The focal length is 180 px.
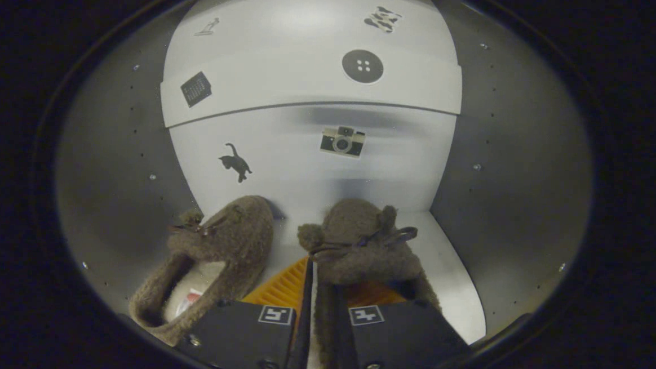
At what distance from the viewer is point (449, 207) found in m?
0.196

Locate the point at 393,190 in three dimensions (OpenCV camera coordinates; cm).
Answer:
(8.1, 0.8, 21.6)

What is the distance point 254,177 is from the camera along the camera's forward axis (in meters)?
0.194

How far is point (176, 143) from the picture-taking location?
15.6cm

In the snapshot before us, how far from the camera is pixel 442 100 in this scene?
15.2 centimetres

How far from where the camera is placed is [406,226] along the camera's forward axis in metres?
0.212

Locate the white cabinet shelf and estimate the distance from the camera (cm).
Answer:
(452, 275), 12.6 cm

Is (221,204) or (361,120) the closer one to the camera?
(361,120)

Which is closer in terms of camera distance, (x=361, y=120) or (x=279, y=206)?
(x=361, y=120)

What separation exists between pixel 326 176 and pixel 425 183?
0.131 meters

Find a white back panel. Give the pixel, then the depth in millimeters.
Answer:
[294, 168], 192 millimeters

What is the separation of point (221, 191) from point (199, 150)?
6.7 cm

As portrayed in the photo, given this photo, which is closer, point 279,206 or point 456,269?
point 456,269

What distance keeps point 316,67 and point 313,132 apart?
0.247 ft

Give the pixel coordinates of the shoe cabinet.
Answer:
[508, 168]

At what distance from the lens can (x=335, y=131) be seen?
0.171 metres

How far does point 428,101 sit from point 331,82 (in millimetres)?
105

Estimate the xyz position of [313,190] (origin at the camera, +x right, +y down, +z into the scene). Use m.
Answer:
(-0.017, 0.007, 0.209)

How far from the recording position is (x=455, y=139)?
0.578 feet

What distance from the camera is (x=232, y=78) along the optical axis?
131 mm
